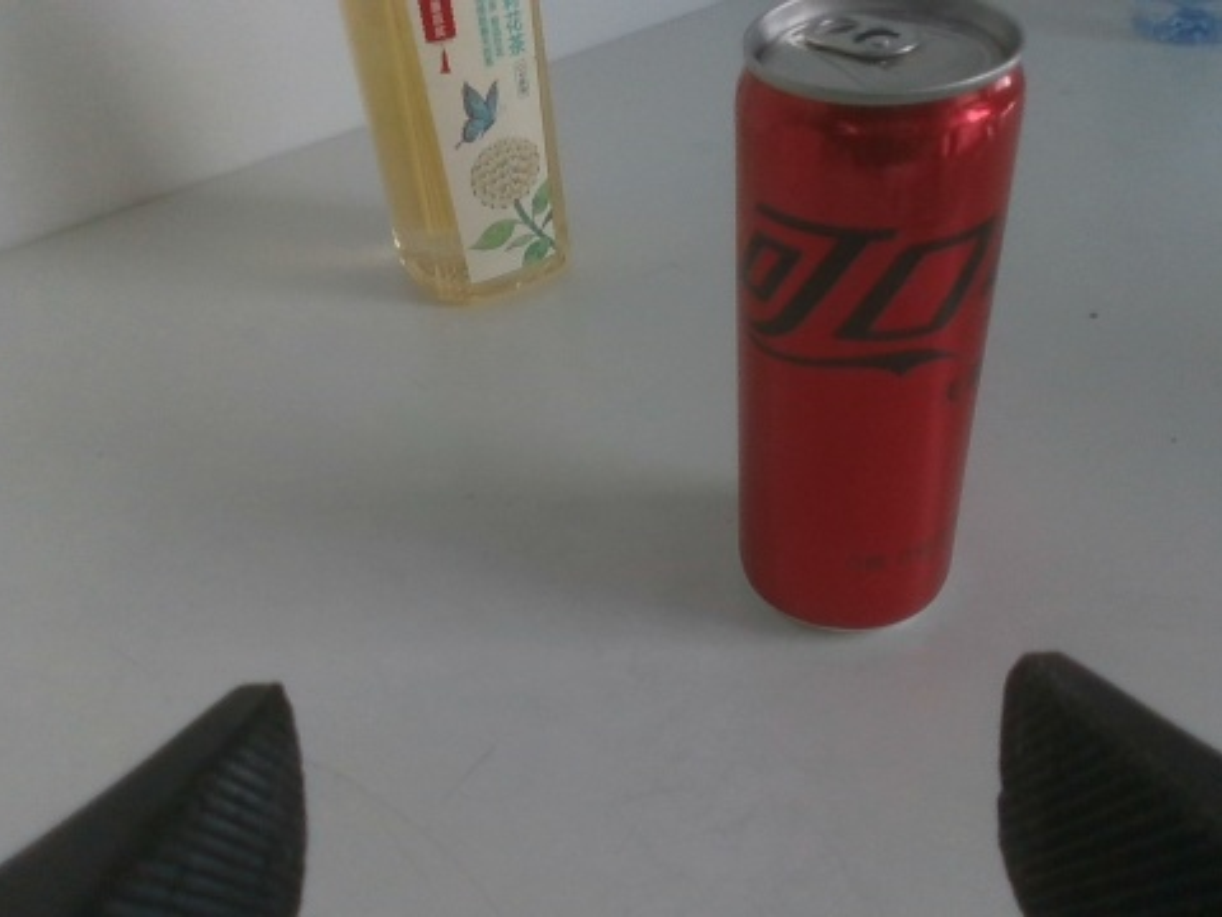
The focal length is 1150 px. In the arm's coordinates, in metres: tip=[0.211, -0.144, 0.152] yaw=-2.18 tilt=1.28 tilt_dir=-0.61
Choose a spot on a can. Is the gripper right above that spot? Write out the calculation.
Can: at (879, 100)
Going straight down, the gripper lands: below the image
Error right in the image ≈ 0.043 m
Error up in the image ≈ 0.122 m
Image right, in the arm's axes = (cos(yaw), sin(yaw)) = (cos(-2.18), sin(-2.18)) = (-0.572, -0.820)
Image up, in the arm's axes = (-sin(yaw), cos(yaw)) = (0.820, -0.572)
Move = error right · image right + error up · image up = 0.043 · (-0.572, -0.820) + 0.122 · (0.820, -0.572) = (0.075, -0.105) m
New position = tip + move = (0.211, -0.144) + (0.075, -0.105) = (0.286, -0.249) m
Length of the move = √(0.075² + (-0.105)²) = 0.129 m
Lined up (within 0.02 m)? 0.129 ≥ 0.02, so no
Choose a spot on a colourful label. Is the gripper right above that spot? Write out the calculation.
Colourful label: at (477, 39)
Going straight down, the gripper lands: below the image
Error right in the image ≈ -0.051 m
Error up in the image ≈ 0.319 m
Image right, in the arm's axes = (cos(yaw), sin(yaw)) = (cos(-2.18), sin(-2.18)) = (-0.572, -0.820)
Image up, in the arm's axes = (-sin(yaw), cos(yaw)) = (0.820, -0.572)
Move = error right · image right + error up · image up = -0.051 · (-0.572, -0.820) + 0.319 · (0.820, -0.572) = (0.291, -0.141) m
New position = tip + move = (0.211, -0.144) + (0.291, -0.141) = (0.502, -0.285) m
Length of the move = √(0.291² + (-0.141)²) = 0.323 m
Lined up (within 0.02 m)? 0.323 ≥ 0.02, so no
